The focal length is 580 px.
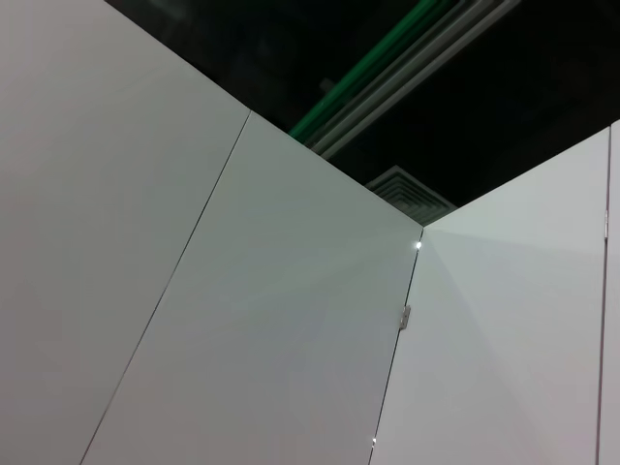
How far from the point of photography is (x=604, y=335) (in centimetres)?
63.8

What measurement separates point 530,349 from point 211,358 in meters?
0.42

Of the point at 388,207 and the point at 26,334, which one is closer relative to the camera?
the point at 26,334

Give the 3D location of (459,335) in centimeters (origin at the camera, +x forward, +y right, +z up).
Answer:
(85.2, 20.8, -14.8)

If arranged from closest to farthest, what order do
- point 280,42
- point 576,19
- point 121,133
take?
point 121,133 < point 576,19 < point 280,42

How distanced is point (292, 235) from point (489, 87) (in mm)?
1487

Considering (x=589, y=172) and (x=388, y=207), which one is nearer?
(x=589, y=172)

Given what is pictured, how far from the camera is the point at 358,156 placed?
258.4 cm

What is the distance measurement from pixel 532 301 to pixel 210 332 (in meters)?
0.43

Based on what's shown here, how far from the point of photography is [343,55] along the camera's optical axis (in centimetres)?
229.1

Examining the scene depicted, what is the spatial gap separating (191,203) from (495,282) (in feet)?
1.47

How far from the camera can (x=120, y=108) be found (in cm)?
82.3

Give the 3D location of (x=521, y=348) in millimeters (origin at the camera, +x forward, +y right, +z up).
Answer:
(738, 256, -143)

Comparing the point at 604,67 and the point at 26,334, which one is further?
the point at 604,67

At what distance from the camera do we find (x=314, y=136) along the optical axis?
8.059 feet

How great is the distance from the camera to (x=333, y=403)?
2.918ft

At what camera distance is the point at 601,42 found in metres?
1.93

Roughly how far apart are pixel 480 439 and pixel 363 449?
0.22m

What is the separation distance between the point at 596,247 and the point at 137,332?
0.58 metres

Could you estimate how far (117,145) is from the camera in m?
0.81

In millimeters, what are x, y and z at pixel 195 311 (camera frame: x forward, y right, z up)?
(811, -167, -107)

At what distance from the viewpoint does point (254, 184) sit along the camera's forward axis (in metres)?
0.91

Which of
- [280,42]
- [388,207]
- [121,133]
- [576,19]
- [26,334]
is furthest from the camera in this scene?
[280,42]
